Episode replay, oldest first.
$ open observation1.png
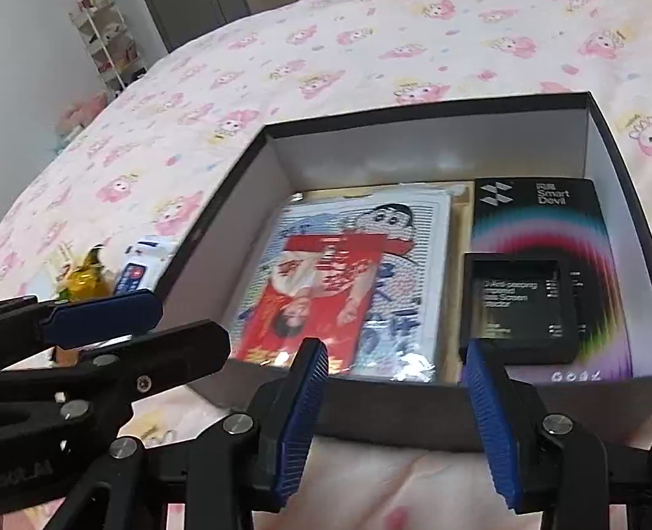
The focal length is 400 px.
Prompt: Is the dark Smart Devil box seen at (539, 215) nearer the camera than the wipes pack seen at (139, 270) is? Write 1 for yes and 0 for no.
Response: 1

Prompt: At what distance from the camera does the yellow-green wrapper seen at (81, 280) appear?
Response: Judging by eye, the yellow-green wrapper seen at (81, 280) is 415 mm from the camera.

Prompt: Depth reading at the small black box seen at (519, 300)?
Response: The image puts the small black box seen at (519, 300) at a depth of 228 mm.

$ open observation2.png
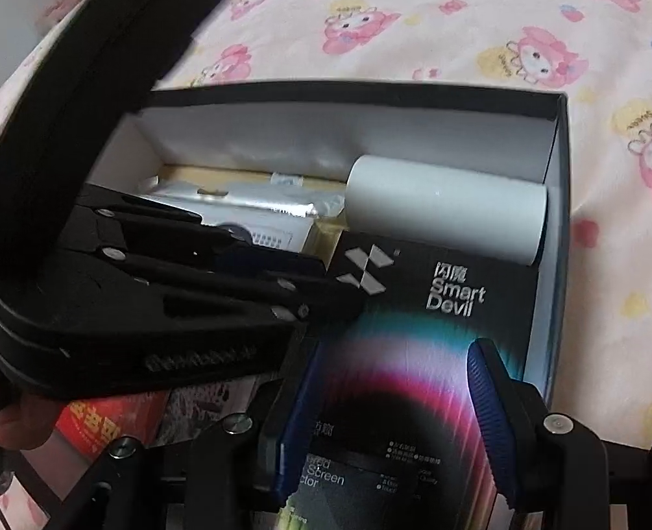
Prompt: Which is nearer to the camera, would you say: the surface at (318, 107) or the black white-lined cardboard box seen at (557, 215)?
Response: Depth-wise, of the surface at (318, 107) and the black white-lined cardboard box seen at (557, 215), the nearer is the black white-lined cardboard box seen at (557, 215).

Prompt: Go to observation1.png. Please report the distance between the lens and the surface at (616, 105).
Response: The depth of the surface at (616, 105) is 336 mm.

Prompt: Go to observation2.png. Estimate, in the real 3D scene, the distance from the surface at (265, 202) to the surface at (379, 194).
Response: From the surface at (265, 202) to the surface at (379, 194) it is 79 mm.

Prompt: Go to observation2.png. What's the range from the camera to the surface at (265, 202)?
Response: The range from the camera to the surface at (265, 202) is 243 mm.

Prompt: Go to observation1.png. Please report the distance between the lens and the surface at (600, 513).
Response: The z-distance from the camera to the surface at (600, 513) is 43 mm.

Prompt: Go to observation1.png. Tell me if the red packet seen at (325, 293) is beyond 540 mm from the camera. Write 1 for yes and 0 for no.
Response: 0

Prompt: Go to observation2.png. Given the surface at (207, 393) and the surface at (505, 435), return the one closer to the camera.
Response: Comparing how far the surface at (207, 393) and the surface at (505, 435) are from the camera, the nearer is the surface at (505, 435).

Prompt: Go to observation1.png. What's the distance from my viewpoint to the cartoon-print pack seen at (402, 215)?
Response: From where the picture was taken, the cartoon-print pack seen at (402, 215) is about 312 mm away.

